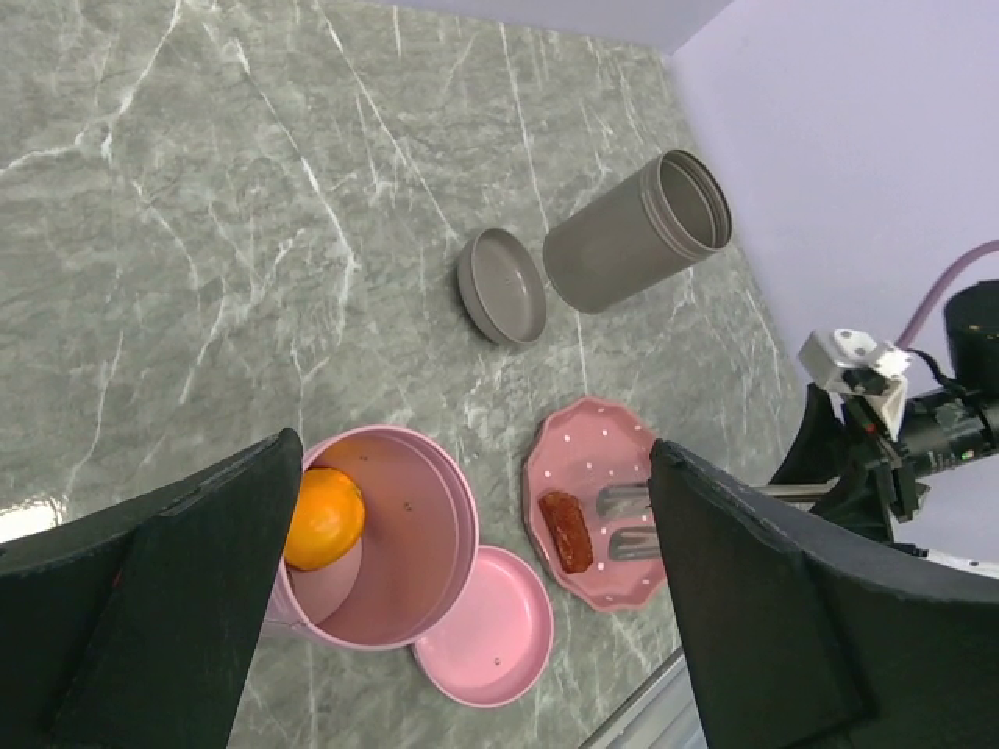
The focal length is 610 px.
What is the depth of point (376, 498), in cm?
40.1
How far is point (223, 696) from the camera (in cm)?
11.0
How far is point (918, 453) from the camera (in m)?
0.425
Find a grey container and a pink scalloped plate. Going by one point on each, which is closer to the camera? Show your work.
Grey container: pixel (664, 219), depth: about 52.5 cm
Pink scalloped plate: pixel (595, 445), depth: about 59.5 cm
Comparison: 52.5 < 59.5
Closer: grey container
